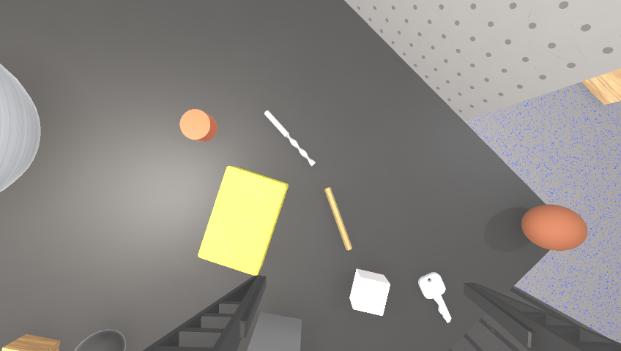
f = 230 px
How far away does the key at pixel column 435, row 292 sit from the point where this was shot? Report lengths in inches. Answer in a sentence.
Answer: I'd say 9.2in.
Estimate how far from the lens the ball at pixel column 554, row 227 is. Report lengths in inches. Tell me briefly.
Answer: About 7.9in from the camera.
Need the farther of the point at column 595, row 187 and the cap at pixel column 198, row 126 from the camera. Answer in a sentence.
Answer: The point at column 595, row 187 lies farther out.
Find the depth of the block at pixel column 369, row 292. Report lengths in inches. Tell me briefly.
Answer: Estimated at 8.6in.
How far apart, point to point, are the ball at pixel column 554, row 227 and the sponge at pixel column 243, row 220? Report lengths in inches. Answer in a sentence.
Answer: I'd say 10.9in.
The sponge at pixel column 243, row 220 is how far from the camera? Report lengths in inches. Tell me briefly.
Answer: Maybe 8.1in.
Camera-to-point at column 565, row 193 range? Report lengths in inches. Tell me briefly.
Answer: 41.8in or so.
